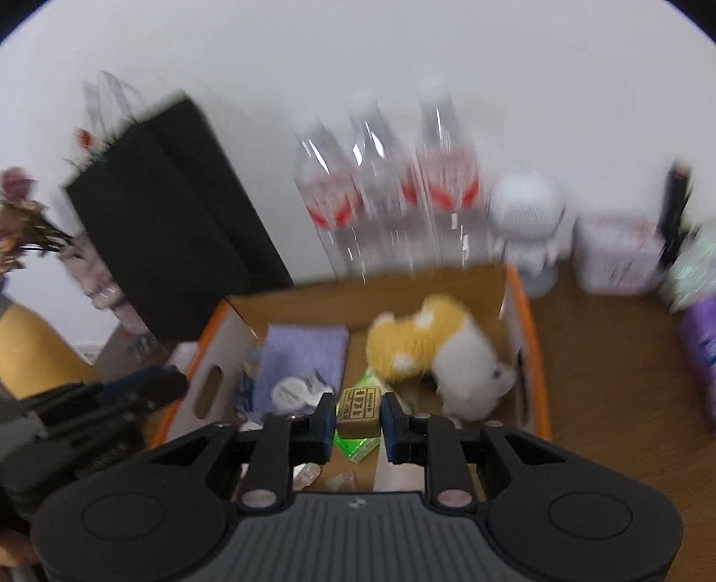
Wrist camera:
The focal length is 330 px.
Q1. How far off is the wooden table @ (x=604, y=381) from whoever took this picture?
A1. 9.8 in

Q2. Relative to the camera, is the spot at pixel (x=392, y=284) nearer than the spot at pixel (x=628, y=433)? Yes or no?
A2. no

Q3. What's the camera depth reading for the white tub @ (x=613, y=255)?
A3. 11.2 in

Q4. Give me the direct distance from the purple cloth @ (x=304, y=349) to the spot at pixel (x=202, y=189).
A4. 9.2 in

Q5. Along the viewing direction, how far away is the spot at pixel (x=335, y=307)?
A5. 14.5 in

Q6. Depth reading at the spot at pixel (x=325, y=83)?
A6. 11.6 in

